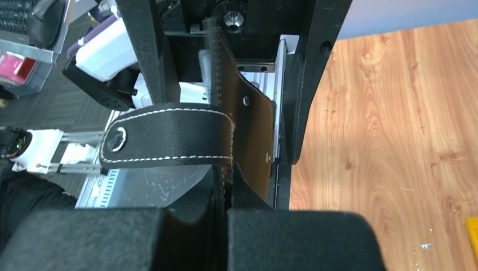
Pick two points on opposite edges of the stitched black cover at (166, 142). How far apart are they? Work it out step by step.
True size ~ 2.3 cm
Edges: (165, 104), (167, 165)
Apparent size = sqrt((167 - 165)**2 + (165 - 104)**2) = 61 px
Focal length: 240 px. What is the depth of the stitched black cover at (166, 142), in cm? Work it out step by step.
Depth = focal length * true size / apparent size = 240 * 2.3 / 61 = 9.0 cm
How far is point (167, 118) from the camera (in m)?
0.089
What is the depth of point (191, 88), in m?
0.461
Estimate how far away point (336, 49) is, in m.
0.621
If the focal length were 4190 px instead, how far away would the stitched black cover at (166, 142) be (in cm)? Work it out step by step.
Depth = focal length * true size / apparent size = 4190 * 2.3 / 61 = 158.0 cm
